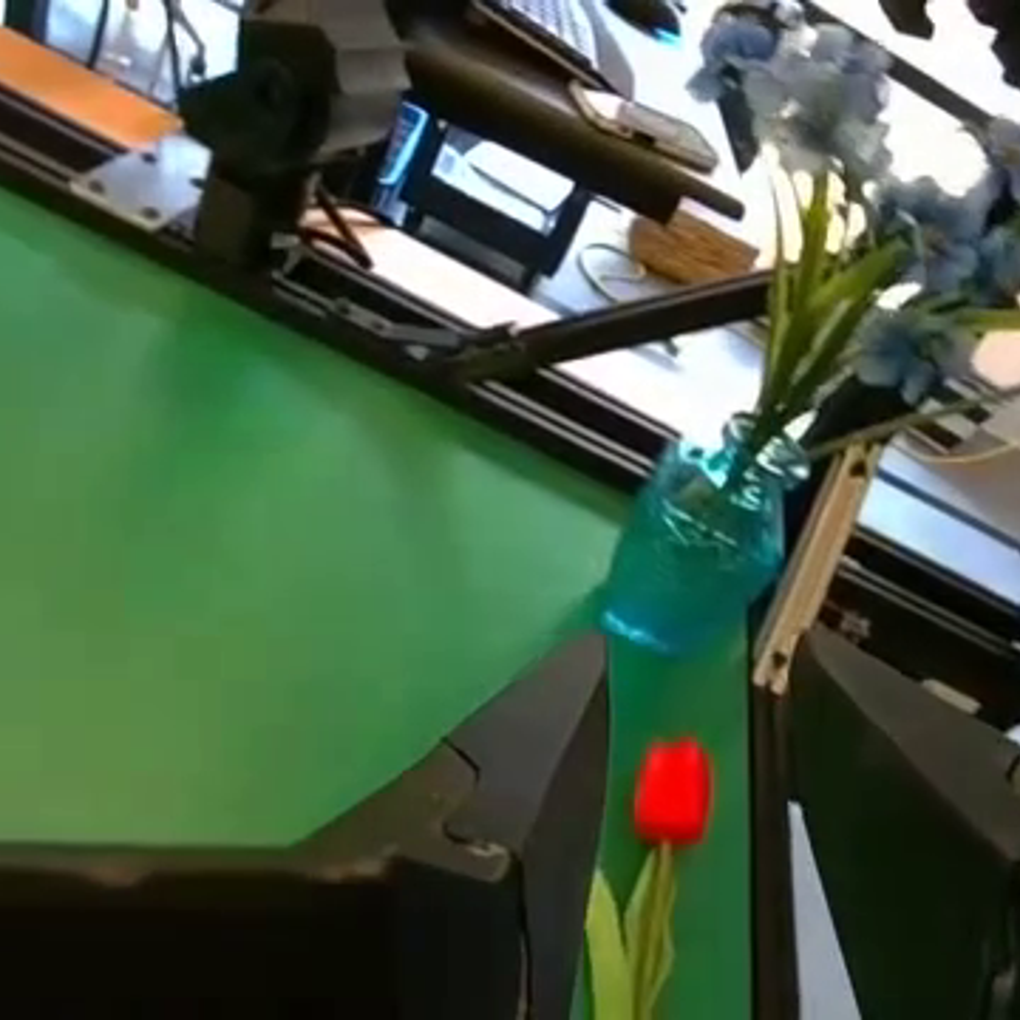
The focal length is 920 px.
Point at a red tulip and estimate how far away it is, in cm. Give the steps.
Position in the image: (672, 794)
Opposite edges: (669, 842), (678, 740)
Span in pixels = √((678 − 669)² + (842 − 740)²) = 102 px
True span ≈ 4.2 cm
Depth = focal length × true span ÷ span in pixels = 920 × 4.2 ÷ 102 = 37.9 cm
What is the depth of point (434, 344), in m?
0.539
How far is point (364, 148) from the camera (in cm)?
49.6
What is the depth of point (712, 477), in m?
0.429
